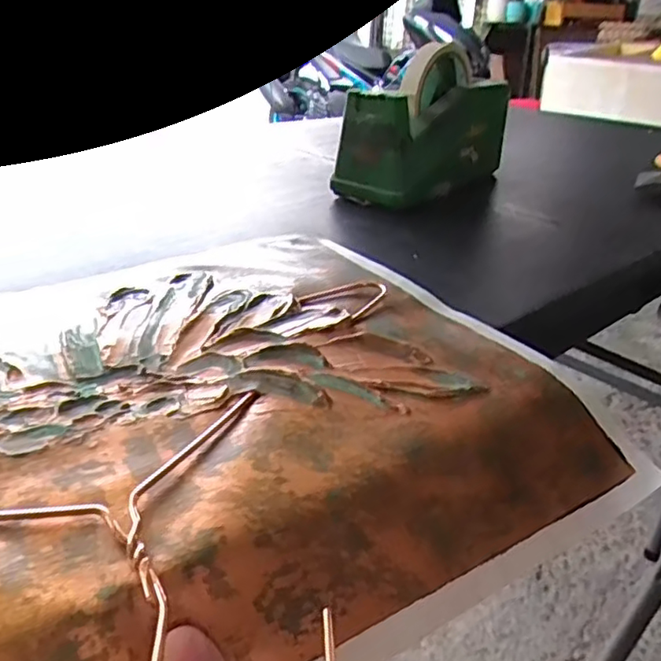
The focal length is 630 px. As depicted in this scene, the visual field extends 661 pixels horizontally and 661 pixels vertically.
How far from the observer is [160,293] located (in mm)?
358

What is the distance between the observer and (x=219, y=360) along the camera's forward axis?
295 millimetres

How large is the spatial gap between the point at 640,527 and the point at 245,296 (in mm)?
1191

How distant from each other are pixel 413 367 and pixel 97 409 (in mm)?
141

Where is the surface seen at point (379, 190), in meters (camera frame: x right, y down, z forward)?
(0.042, -0.121, 0.542)

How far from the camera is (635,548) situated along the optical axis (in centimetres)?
117.4

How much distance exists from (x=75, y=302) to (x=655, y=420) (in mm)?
1544

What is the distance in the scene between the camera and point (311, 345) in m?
0.300

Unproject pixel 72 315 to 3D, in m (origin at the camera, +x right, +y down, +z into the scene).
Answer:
(-0.137, -0.008, 0.333)

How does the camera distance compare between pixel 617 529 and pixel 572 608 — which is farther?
pixel 617 529

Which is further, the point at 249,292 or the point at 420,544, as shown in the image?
the point at 249,292

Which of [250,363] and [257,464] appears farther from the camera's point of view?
[250,363]

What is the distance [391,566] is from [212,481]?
71mm

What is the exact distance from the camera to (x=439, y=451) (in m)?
0.251

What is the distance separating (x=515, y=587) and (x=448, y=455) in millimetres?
961

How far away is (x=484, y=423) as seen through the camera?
0.264m

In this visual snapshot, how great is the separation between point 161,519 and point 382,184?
1.282ft

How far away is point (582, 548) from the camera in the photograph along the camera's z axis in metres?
1.169

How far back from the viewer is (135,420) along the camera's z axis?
0.258 m

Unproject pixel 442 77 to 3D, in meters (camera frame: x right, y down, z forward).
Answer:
(0.104, -0.234, 0.582)

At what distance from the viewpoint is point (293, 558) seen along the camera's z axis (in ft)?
0.694

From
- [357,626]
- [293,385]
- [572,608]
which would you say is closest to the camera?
[357,626]

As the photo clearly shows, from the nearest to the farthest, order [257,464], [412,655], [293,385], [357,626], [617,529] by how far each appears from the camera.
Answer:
[357,626] < [257,464] < [293,385] < [412,655] < [617,529]
